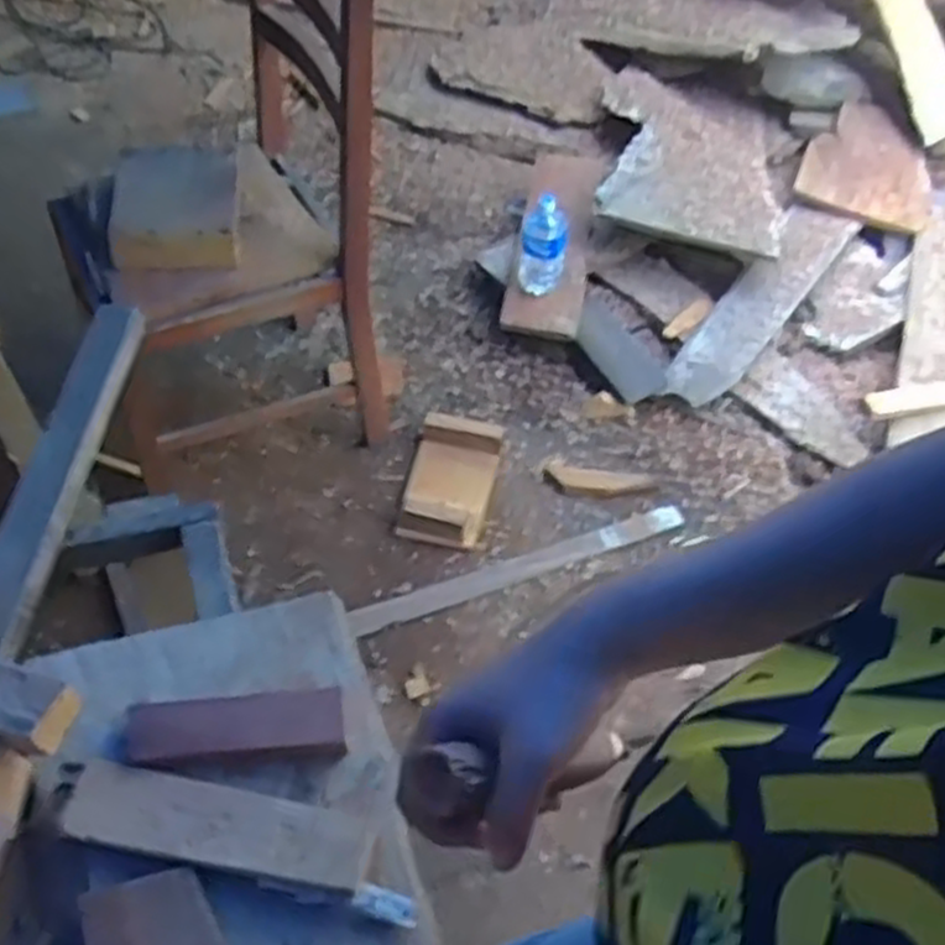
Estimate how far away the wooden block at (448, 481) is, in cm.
180.2
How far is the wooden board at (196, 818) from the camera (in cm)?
74.9
